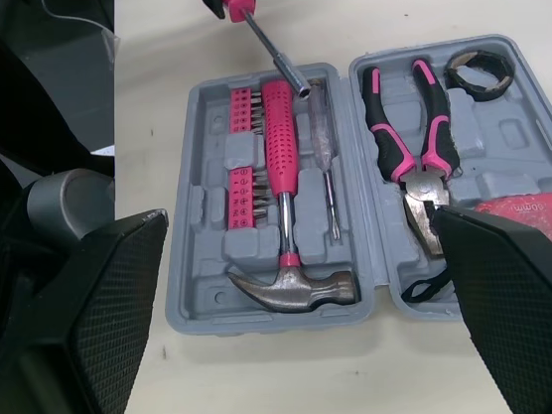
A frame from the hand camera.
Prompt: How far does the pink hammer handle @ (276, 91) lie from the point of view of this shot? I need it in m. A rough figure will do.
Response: About 0.31 m

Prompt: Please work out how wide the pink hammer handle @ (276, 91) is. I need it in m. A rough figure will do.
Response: About 0.02 m

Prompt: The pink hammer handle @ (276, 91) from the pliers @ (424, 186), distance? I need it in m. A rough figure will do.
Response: About 0.14 m

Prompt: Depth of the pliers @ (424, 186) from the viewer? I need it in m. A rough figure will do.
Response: About 0.24 m

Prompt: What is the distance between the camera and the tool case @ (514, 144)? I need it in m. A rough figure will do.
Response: About 0.26 m

